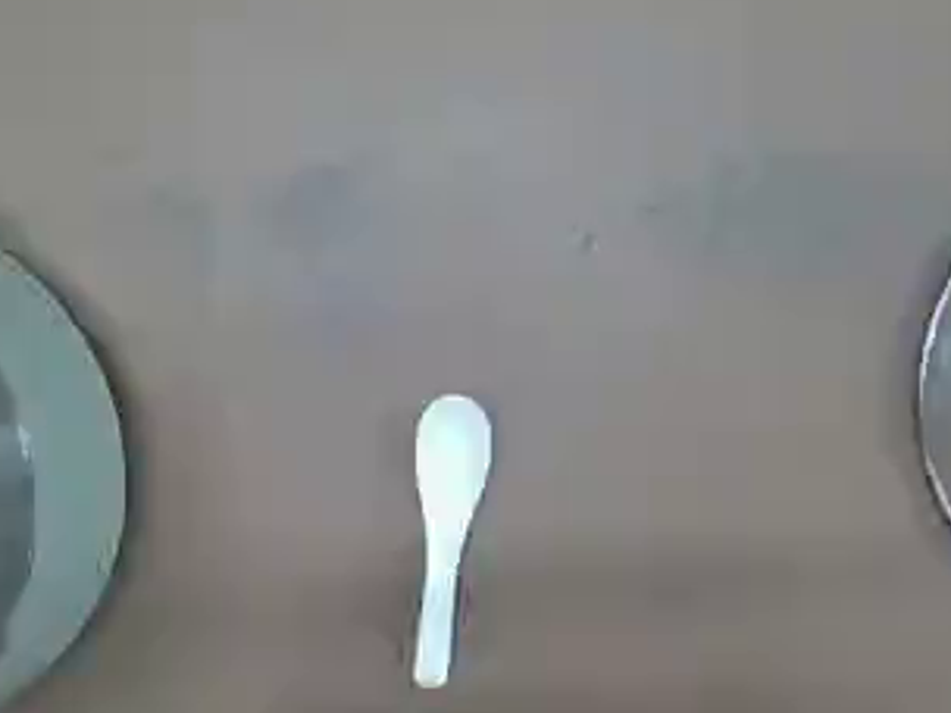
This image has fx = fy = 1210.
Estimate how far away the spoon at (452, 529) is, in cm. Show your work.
True size ≈ 14.0 cm
Edge pixels: (450, 677), (454, 396)
Size in pixels = √((454 − 450)² + (677 − 396)²) = 281 px
Distance = focal length × true size / size in pixels = 1210 × 14.0 / 281 = 60.3 cm
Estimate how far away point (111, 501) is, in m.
0.55
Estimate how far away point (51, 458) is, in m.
0.49
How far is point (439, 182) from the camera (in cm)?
56.9
